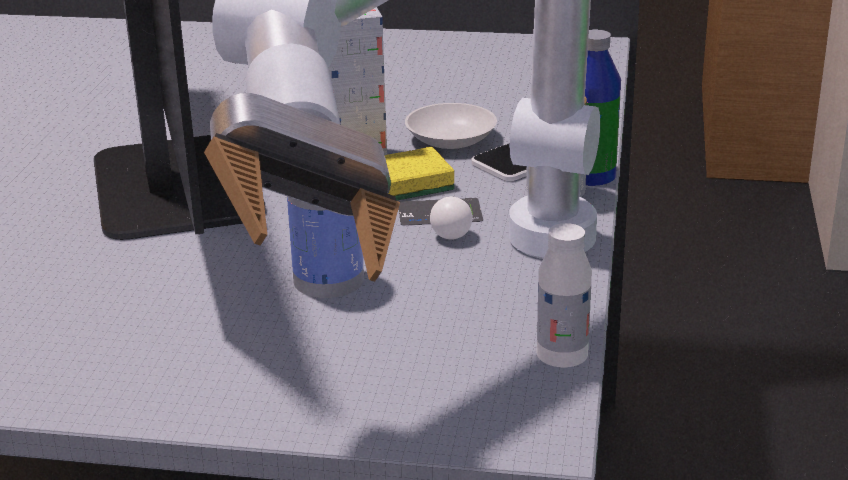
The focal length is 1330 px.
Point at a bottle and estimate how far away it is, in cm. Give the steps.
Position in the image: (564, 298)
Opposite edges: (562, 366), (566, 223)
Span in the image = √((566 - 562)² + (366 - 223)²) = 143 px
True span ≈ 12.5 cm
Distance = focal length · true span / span in the image = 1330 · 12.5 / 143 = 116.3 cm
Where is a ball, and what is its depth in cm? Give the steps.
Position in the image: (451, 218)
Opposite edges: (430, 218), (471, 218)
Span in the image = 471 - 430 = 41 px
True span ≈ 4.1 cm
Distance = focal length · true span / span in the image = 1330 · 4.1 / 41 = 133.0 cm
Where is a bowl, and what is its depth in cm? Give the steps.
Position in the image: (450, 124)
Opposite edges: (406, 126), (494, 126)
Span in the image = 494 - 406 = 88 px
True span ≈ 10.3 cm
Distance = focal length · true span / span in the image = 1330 · 10.3 / 88 = 155.7 cm
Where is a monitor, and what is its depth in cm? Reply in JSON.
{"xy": [158, 184], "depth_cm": 142.0}
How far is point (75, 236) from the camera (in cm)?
136.0
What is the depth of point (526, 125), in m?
1.25
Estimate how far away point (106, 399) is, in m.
1.10
